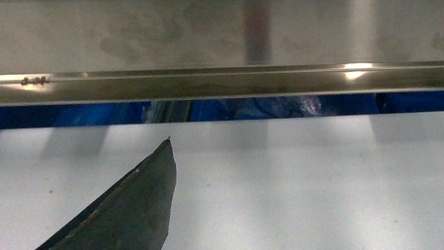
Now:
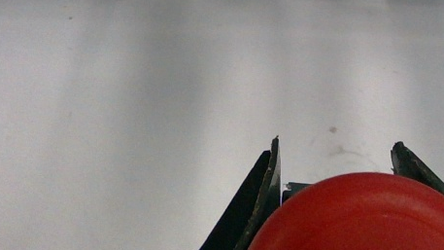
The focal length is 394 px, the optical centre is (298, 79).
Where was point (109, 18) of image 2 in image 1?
[91, 188]
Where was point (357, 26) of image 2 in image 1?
[350, 172]
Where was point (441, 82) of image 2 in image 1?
out of view
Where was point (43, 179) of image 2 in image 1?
out of view
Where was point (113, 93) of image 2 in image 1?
out of view
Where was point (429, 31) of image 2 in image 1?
[424, 170]
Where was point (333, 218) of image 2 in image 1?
moved
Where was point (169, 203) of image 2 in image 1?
out of view
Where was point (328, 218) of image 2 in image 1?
out of view
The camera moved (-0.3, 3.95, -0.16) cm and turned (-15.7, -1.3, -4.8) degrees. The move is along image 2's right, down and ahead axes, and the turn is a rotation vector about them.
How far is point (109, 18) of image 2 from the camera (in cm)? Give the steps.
Same point in image 1: (91, 188)
Lens distortion: small
With the camera's turn undone = (91, 188) rotated by (15.7, 1.3, 4.8) degrees = (105, 61)
Shift in y = 61 − 18 = 43 px
Pixels from centre = 61 − 79 = -18 px
Depth = (focal length × move down − pixels from centre × move ahead) / shift = (394 × 3.95 − (-18) × (-0.16)) / 43 = (1556.3 − 2.88) / 43 = 1553.42 / 43 = 36.1 cm
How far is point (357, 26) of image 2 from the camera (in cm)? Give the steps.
Same point in image 1: (350, 172)
Lens distortion: small
With the camera's turn undone = (350, 172) rotated by (15.7, 1.3, 4.8) degrees = (354, 67)
Shift in y = 67 − 26 = 41 px
Pixels from centre = 67 − 79 = -12 px
Depth = (focal length × move down − pixels from centre × move ahead) / shift = (394 × 3.95 − (-12) × (-0.16)) / 41 = (1556.3 − 1.92) / 41 = 1554.38 / 41 = 37.9 cm
